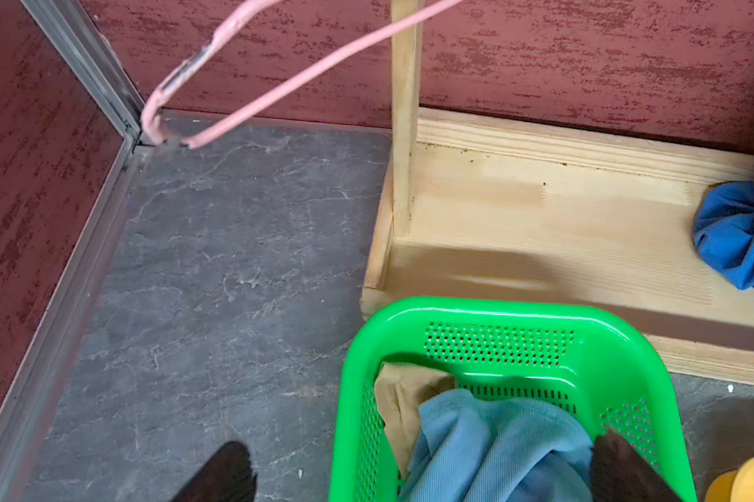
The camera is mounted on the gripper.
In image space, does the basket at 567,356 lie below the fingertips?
No
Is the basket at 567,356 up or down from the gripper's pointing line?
Down
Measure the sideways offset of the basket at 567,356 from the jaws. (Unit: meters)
Right 0.138 meters
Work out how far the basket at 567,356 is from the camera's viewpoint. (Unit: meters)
About 0.441 meters
